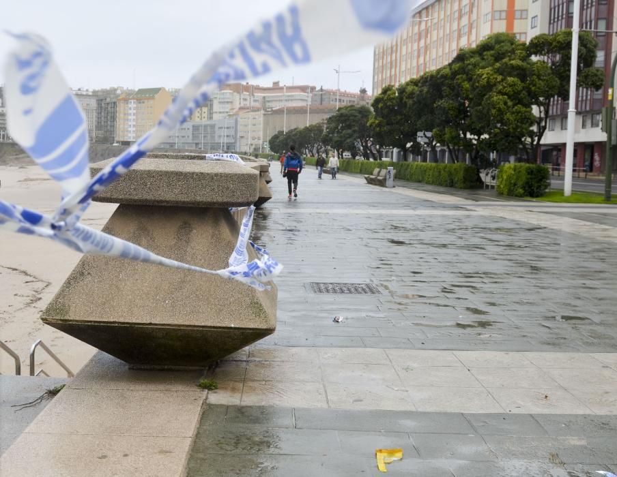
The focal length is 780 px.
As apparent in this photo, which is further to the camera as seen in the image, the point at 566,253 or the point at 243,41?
the point at 566,253

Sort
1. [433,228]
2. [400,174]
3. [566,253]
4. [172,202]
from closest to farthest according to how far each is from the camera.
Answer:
[172,202]
[566,253]
[433,228]
[400,174]

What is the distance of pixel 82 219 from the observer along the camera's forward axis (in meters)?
18.6

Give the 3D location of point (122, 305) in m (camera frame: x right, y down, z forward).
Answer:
(-0.98, 0.36, 4.13)

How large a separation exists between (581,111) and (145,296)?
64.8 metres

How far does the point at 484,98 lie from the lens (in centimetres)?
3033

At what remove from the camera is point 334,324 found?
21.1ft

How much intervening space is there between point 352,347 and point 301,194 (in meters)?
23.7

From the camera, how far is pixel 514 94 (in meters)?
28.7

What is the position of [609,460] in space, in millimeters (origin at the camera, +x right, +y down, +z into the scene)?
(1365, 1007, 3539)

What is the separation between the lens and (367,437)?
12.2 feet

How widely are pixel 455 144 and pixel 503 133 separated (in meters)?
6.60

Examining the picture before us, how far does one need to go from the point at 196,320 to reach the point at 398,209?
59.5 feet

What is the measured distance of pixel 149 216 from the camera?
4.30 metres

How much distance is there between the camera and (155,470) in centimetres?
307

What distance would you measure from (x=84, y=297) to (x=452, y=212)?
1755 cm

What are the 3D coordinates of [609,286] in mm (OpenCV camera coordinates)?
(3475, 555, 9008)

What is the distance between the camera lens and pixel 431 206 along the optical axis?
76.1ft

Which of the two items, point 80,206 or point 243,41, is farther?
point 80,206

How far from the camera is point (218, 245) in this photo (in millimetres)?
4246

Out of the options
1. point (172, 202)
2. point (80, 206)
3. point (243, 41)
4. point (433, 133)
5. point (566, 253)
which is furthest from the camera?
point (433, 133)

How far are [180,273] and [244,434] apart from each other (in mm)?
998

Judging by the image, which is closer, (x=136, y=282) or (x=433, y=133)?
(x=136, y=282)
